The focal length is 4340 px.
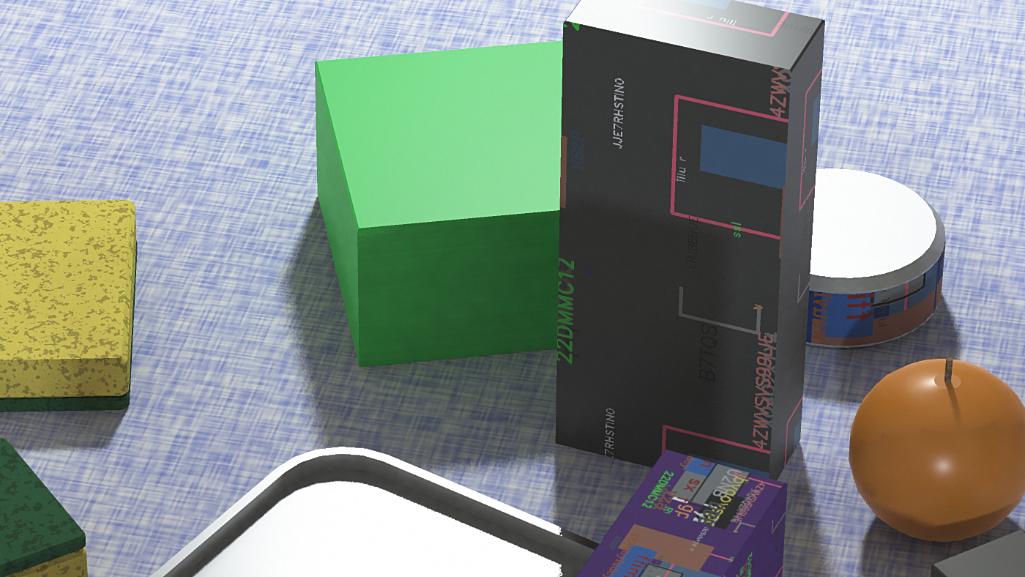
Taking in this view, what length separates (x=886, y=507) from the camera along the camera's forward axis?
160.0 centimetres

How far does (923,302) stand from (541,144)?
164 millimetres

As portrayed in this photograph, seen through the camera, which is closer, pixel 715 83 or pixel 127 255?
pixel 715 83

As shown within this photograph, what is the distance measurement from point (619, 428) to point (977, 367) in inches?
5.51

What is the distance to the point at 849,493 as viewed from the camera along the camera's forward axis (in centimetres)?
164.7

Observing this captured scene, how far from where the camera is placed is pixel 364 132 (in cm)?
172.6

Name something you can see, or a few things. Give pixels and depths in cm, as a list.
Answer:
- box (686, 229): 158.9 cm

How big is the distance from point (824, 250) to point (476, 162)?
142mm

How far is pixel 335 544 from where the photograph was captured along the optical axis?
5.296ft

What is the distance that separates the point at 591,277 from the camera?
5.310 feet

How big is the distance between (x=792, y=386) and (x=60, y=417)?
28.4 centimetres

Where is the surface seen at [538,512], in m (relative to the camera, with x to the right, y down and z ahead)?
(0.010, 0.085, 1.636)

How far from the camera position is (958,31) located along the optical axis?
1.92m

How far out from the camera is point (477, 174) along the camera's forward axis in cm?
170.2

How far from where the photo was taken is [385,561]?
1.61 metres

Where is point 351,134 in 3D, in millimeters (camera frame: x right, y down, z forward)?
(-64, -61, 1725)

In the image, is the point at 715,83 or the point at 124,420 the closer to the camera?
the point at 715,83
